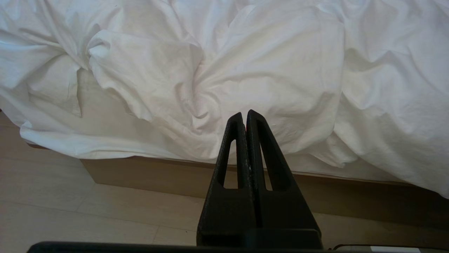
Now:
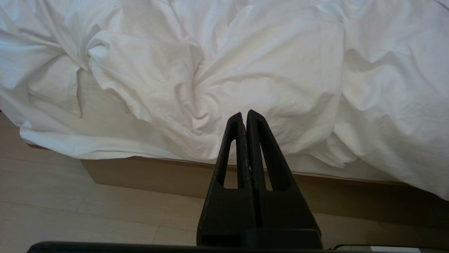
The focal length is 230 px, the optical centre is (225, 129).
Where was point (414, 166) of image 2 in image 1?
[413, 166]
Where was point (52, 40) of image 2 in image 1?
[53, 40]
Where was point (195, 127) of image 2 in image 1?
[195, 126]
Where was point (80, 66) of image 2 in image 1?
[81, 66]
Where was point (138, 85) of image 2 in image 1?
[138, 85]
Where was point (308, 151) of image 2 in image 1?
[308, 150]
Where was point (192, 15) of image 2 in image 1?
[192, 15]
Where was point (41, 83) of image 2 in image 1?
[41, 83]
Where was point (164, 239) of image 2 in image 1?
[164, 238]
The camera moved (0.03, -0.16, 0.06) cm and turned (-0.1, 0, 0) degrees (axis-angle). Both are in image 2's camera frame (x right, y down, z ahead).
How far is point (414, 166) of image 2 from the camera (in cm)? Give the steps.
Same point in image 1: (413, 166)
Lens distortion: small
Without the rotation = (413, 166) rotated by (0.1, 0, 0) degrees = (413, 166)
Parallax in x = 413 − 414 = -1 px, too small to triangulate
Depth ≈ 42.4 cm
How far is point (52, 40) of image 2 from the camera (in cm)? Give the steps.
Same point in image 1: (53, 40)
Lens distortion: small
Without the rotation = (53, 40) rotated by (0.1, 0, 0) degrees = (53, 40)
Parallax in x = 53 − 52 = 1 px, too small to triangulate
Depth ≈ 50.0 cm
